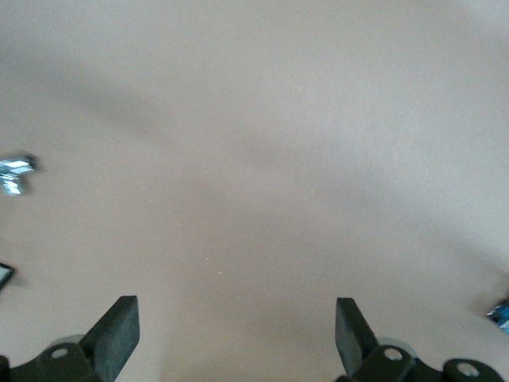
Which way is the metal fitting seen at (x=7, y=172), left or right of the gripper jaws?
Left.
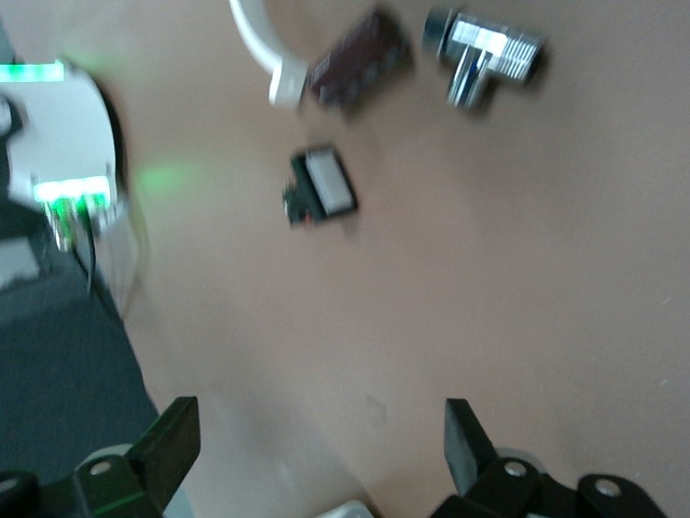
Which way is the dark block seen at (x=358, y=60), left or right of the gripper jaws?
Right.
